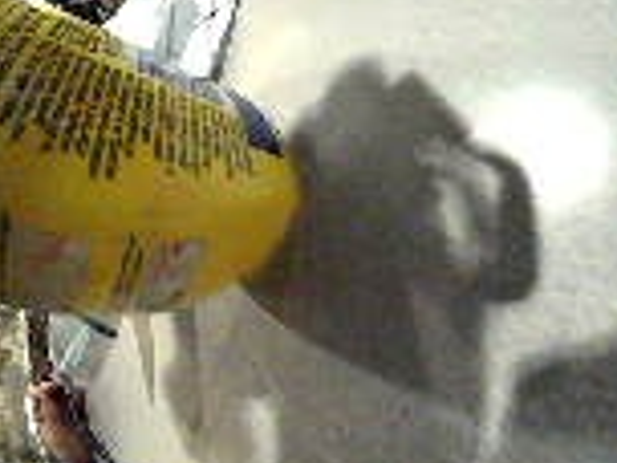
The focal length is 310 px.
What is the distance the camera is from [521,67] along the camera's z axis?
0.160ft

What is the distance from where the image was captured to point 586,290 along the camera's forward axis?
0.039 meters

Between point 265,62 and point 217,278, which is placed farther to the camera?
point 265,62

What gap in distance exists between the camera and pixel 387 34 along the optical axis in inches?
2.96

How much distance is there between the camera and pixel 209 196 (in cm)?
6.6

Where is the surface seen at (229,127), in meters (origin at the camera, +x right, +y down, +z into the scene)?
(-0.022, -0.028, 0.081)

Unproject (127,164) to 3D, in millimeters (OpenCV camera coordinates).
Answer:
(-34, -11, 53)

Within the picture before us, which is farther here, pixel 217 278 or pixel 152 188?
pixel 217 278

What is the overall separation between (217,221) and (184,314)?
0.083 meters

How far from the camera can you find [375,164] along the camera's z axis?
74mm

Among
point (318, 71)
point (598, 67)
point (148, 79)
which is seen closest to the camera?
point (598, 67)

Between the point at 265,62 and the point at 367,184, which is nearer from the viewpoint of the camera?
the point at 367,184

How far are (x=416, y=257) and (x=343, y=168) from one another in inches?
1.26

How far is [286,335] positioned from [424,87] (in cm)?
7.7

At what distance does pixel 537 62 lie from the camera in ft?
0.151

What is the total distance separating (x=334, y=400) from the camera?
7.4 centimetres

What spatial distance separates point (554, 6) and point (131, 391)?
0.265 meters

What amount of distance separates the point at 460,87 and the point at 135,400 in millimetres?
229

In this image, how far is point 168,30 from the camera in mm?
169

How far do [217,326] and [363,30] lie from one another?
4.53 inches

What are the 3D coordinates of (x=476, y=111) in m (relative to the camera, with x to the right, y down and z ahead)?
(0.036, -0.025, 0.056)

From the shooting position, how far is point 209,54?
5.90 inches

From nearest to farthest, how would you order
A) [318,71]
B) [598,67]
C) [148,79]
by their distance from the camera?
[598,67]
[148,79]
[318,71]
